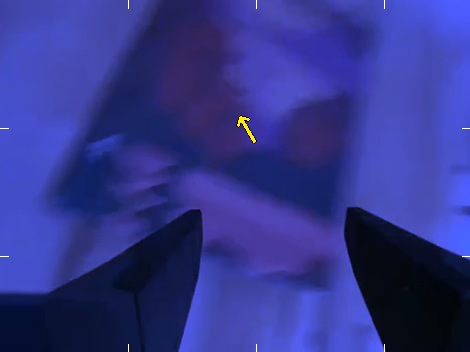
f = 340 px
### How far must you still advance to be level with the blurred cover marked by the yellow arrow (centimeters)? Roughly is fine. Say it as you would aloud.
Thirteen centimetres

